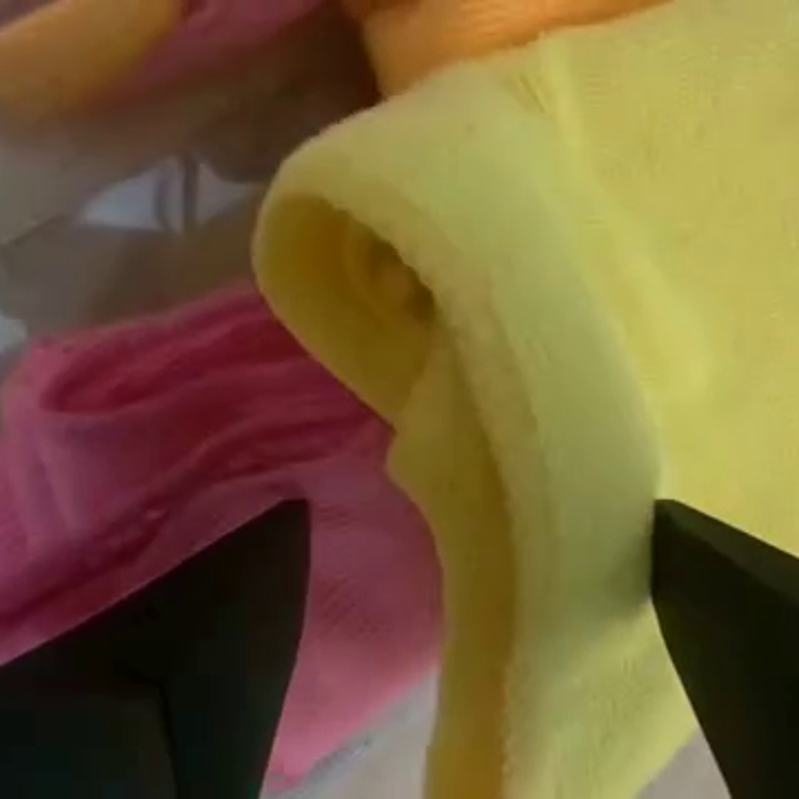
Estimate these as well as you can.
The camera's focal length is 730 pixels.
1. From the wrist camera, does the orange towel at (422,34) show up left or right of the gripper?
Left.
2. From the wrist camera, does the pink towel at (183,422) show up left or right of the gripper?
Left.
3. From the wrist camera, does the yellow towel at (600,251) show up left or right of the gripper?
Right.
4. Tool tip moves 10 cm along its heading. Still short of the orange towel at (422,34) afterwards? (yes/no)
No.
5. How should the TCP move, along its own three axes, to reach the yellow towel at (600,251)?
Right 1.9 cm, up 3.7 cm, forward 2.6 cm.
